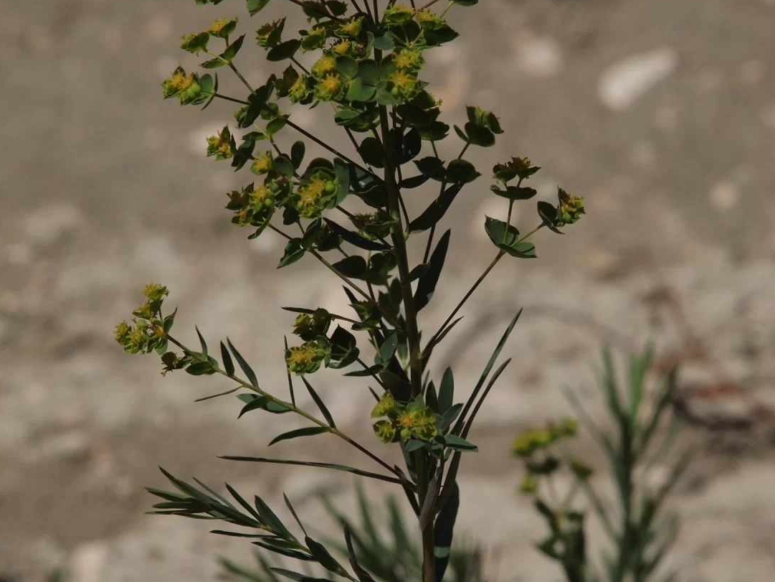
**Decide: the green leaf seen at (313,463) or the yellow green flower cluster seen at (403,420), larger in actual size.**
Looks like the green leaf.

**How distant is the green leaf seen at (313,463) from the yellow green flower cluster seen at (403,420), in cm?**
Looks like 2.8 centimetres.

